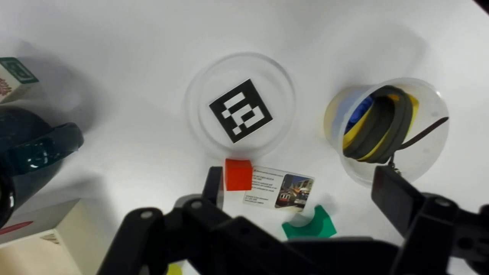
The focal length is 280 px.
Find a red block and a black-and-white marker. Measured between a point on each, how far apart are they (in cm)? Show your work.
Red block: at (238, 175), depth ≈ 31.7 cm
Black-and-white marker: at (240, 110), depth ≈ 32.4 cm
Offset across the image ≈ 7.4 cm
Depth offset = 32.4 − 31.7 = 0.7 cm
Distance = √(offset across the image² + depth offset²) = √(7.4² + 0.7²) = 7.4 cm
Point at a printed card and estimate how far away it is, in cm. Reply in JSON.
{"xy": [264, 186], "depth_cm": 35.9}
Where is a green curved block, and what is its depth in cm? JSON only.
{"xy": [314, 227], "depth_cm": 37.0}
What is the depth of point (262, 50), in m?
0.308
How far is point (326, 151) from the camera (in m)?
0.356
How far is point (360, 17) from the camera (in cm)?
31.2
